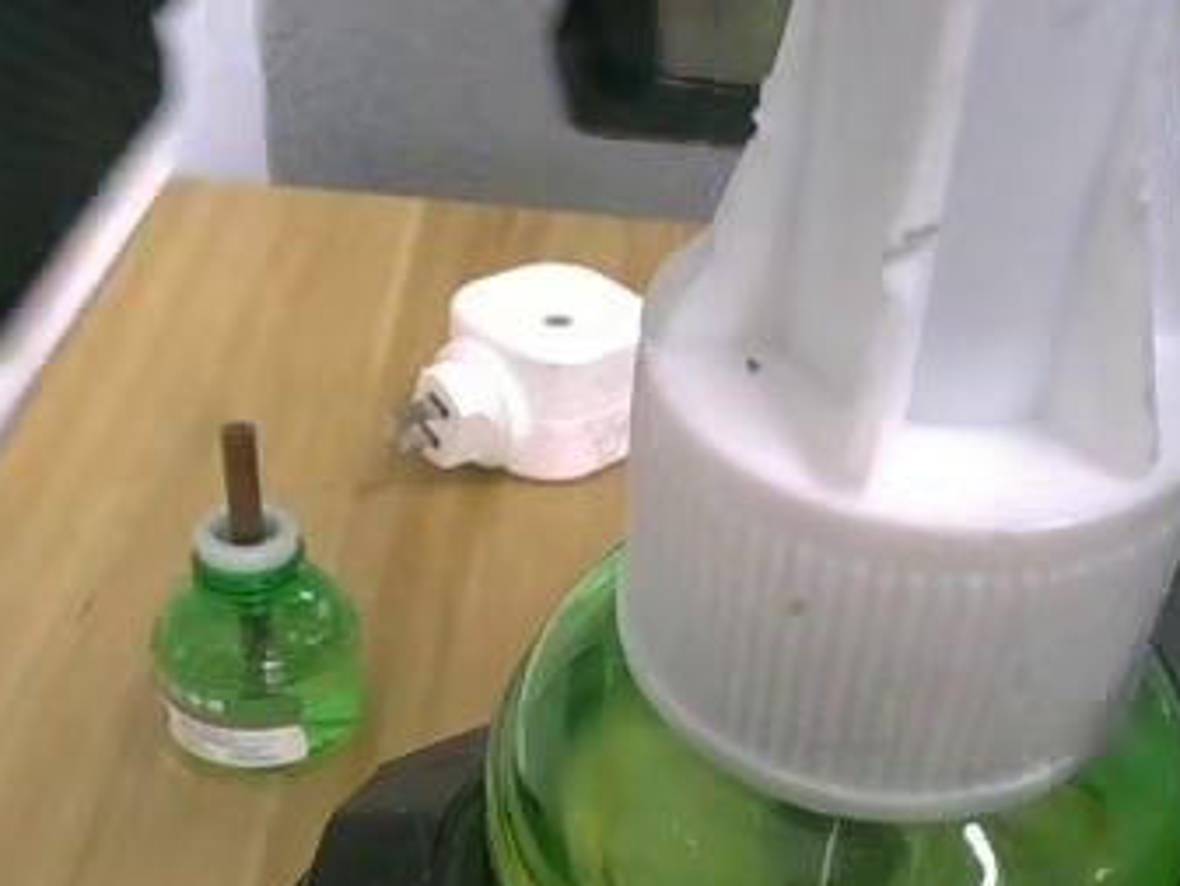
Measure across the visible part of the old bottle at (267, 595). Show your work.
True size ≈ 3.5 cm
Edges: (169, 595), (348, 595)
Size in the image = 348 - 169 = 179 px
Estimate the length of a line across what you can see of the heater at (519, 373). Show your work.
True size ≈ 6.3 cm
Edges: (507, 473), (533, 265)
Size in the image = √((533 - 507)² + (473 - 265)²) = 210 px
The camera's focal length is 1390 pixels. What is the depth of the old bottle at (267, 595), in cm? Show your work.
Depth = focal length × true size / size in the image = 1390 × 3.5 / 179 = 27.2 cm
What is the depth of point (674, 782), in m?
0.067
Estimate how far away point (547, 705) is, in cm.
7.4
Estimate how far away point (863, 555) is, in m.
0.056
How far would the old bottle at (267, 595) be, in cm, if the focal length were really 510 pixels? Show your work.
Depth = focal length × true size / size in the image = 510 × 3.5 / 179 = 10.0 cm
